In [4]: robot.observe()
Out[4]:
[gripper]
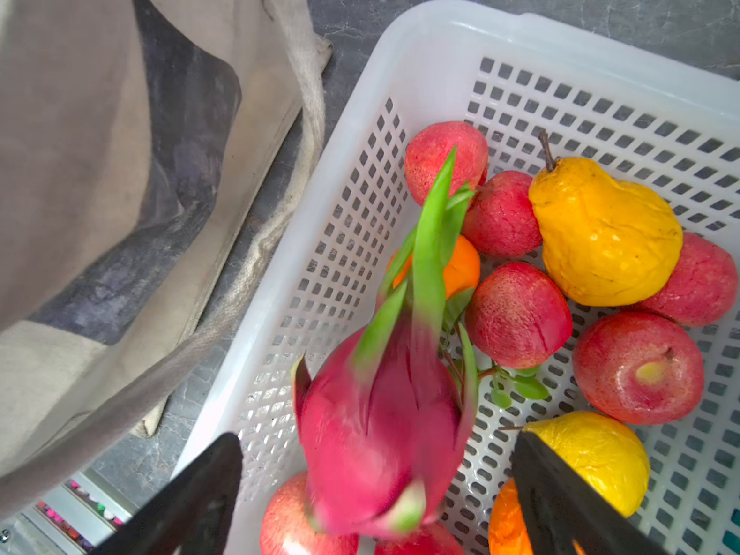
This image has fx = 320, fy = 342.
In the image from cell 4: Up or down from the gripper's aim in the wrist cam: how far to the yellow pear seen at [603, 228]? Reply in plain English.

In the gripper's frame, the yellow pear seen at [603, 228] sits relative to its pointing line, up or down, at 1.3 inches up.

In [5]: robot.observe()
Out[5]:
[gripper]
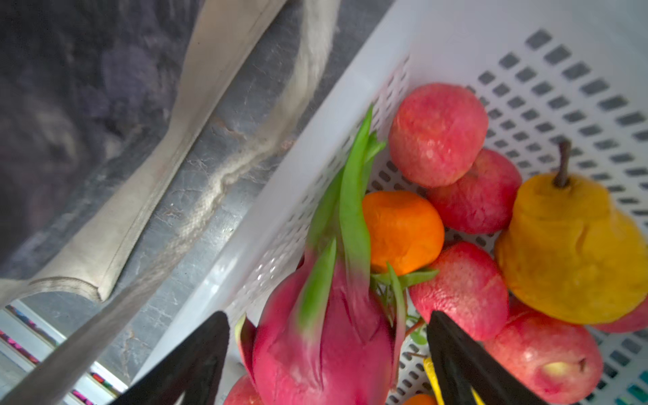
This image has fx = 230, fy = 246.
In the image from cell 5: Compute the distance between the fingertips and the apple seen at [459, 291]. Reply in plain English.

The Euclidean distance from the gripper fingertips to the apple seen at [459, 291] is 3.7 inches.

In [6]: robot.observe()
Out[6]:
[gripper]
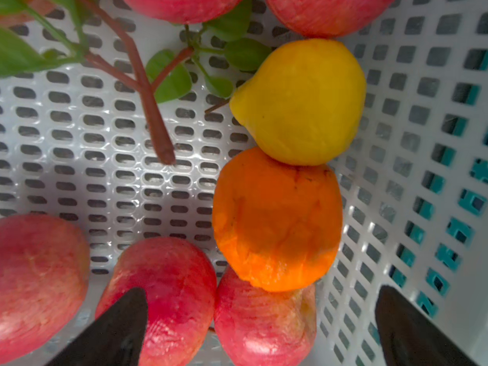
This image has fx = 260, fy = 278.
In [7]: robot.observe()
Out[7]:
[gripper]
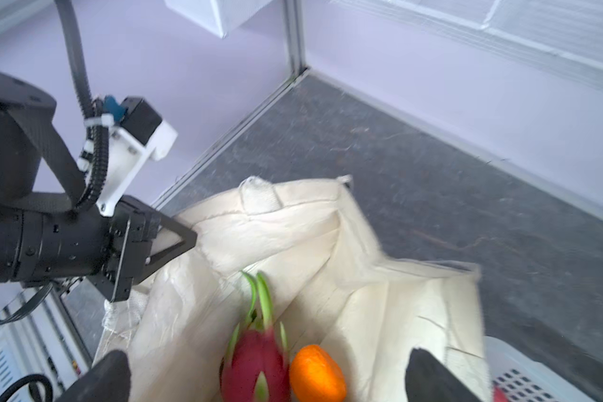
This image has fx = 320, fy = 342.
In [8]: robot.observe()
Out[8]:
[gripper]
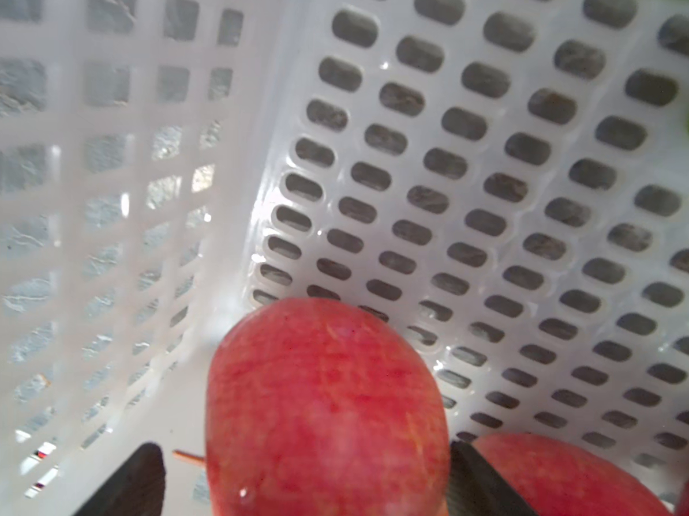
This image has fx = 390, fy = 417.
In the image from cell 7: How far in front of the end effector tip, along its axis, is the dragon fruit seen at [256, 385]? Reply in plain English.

Along the tool axis, the dragon fruit seen at [256, 385] sits beyond the tool tip by 7.0 inches.

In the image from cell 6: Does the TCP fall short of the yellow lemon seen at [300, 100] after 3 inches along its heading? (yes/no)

no

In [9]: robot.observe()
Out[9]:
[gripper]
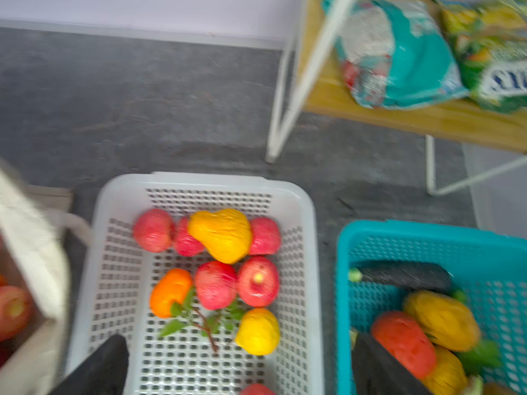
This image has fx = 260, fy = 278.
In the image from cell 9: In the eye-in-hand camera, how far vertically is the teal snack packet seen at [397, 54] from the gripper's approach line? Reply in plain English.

The up/down move of the end effector in its own frame that lines it up with the teal snack packet seen at [397, 54] is 3.5 inches up.

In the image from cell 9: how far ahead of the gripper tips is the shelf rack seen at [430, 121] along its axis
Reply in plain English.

The shelf rack seen at [430, 121] lies ahead of the gripper tips, along the gripper axis, by 9.7 inches.

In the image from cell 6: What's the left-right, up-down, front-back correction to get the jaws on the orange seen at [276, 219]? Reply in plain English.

To land the fingertips on the orange seen at [276, 219], translate the gripper 0.3 inches to the right, 0.6 inches up and 0.9 inches forward.

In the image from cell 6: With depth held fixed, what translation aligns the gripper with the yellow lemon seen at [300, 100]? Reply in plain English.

The end effector points straight at the yellow lemon seen at [300, 100] after shifting 0.7 inches to the right and 2.3 inches up.

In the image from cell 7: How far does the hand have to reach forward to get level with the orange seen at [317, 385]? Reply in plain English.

The remaining forward travel before the fingers are even with the orange seen at [317, 385] is 6.9 inches.

